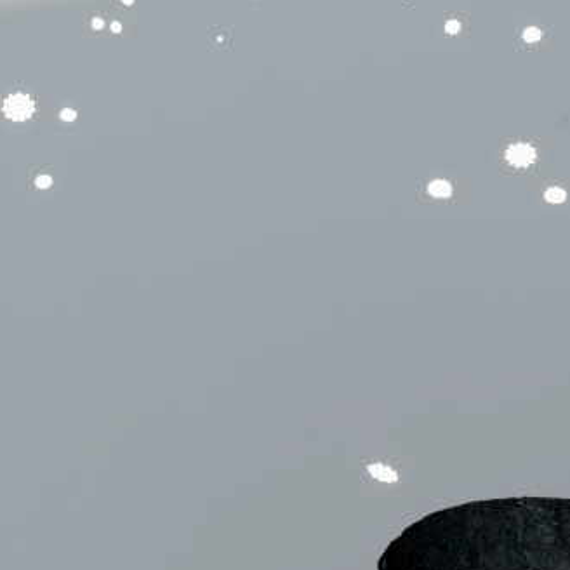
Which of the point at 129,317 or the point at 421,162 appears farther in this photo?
the point at 421,162

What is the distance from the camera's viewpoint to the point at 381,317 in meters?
5.16

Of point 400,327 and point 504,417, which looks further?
point 400,327

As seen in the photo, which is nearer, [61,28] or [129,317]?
[129,317]

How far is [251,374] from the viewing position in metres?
4.67

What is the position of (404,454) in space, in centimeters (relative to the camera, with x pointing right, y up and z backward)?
(78, -113, -425)

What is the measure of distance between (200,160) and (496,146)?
3684mm

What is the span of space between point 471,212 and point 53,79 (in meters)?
7.24

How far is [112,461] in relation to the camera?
4075 mm

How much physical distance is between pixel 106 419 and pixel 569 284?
4.20 m

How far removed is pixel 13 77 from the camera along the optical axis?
9108mm

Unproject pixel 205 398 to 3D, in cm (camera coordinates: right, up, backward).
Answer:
(-65, -87, -448)

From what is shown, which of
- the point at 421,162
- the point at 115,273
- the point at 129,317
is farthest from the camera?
the point at 421,162

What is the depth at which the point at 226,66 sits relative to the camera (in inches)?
364

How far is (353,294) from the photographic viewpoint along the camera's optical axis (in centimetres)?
534

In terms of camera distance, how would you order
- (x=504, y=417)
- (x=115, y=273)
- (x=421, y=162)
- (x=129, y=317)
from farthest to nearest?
(x=421, y=162) > (x=115, y=273) > (x=129, y=317) > (x=504, y=417)

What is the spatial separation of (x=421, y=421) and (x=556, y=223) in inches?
116

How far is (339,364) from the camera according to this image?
15.7 ft

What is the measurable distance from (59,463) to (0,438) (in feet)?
1.79

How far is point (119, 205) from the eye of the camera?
248 inches

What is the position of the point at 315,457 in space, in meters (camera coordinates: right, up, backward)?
(0.17, -1.17, -4.19)

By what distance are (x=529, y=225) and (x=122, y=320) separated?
13.8 ft

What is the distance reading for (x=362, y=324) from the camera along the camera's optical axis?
5.10 meters
